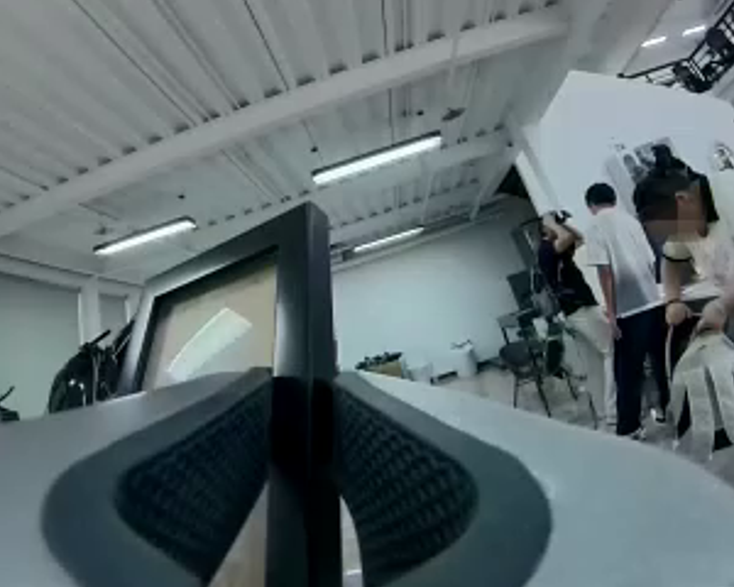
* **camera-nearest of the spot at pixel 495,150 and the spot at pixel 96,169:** the spot at pixel 96,169
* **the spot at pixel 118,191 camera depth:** 2.66 meters
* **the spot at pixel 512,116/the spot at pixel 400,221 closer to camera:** the spot at pixel 512,116
